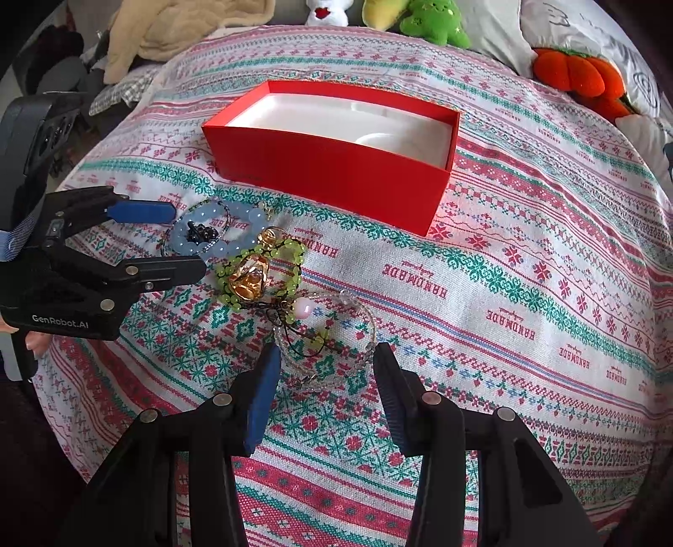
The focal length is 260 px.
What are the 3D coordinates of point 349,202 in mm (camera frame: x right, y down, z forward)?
(14, -55, 168)

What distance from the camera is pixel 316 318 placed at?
146 mm

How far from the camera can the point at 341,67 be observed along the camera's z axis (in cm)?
28.8

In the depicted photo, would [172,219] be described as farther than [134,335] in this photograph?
Yes

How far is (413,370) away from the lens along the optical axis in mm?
130

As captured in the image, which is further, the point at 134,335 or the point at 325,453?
the point at 134,335

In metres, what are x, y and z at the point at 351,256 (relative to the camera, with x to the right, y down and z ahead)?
(0.014, -0.017, 0.157)

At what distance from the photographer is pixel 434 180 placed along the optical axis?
0.401ft

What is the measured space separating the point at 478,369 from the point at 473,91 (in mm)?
361

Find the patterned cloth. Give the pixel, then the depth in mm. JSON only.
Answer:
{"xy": [505, 316], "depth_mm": 134}

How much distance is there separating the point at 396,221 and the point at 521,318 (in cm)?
10.6

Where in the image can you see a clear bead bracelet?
(328, 337)

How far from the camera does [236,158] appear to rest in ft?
0.566

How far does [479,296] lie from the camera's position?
14.1 cm

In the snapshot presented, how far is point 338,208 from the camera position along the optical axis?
17.9 cm

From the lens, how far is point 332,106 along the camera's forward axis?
182 millimetres

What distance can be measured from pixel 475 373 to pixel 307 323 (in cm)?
10.3

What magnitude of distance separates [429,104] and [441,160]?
65mm

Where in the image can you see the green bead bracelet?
(297,273)

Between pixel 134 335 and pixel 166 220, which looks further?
pixel 166 220
